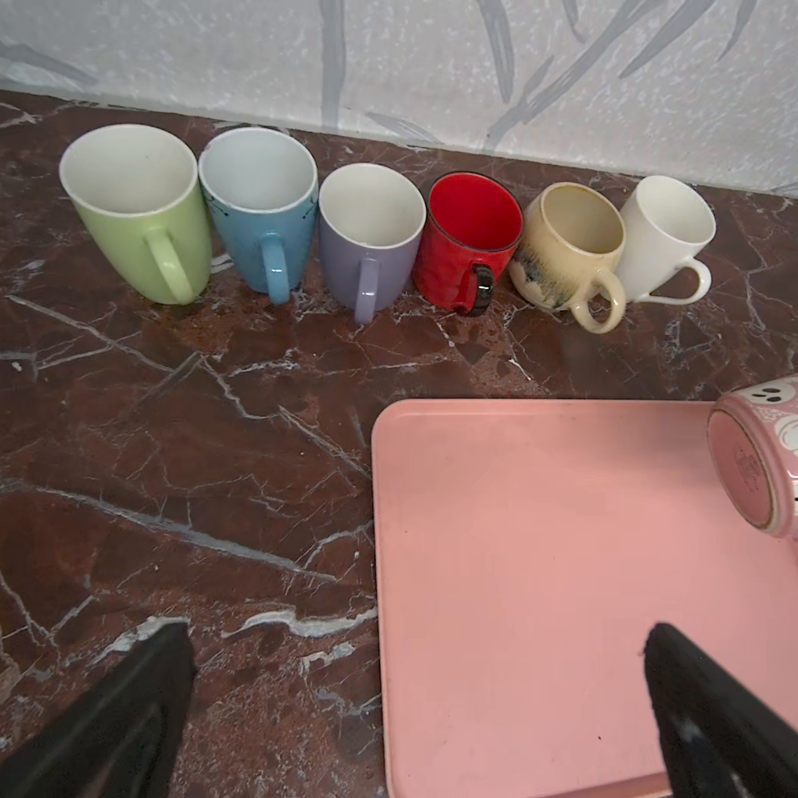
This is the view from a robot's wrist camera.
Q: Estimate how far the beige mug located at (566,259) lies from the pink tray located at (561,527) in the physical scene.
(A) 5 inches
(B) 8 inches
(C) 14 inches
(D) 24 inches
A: B
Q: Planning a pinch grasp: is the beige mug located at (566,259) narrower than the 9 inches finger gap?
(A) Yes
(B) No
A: A
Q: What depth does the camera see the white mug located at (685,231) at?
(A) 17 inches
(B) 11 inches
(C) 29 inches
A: A
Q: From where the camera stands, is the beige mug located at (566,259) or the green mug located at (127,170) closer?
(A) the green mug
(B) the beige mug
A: A
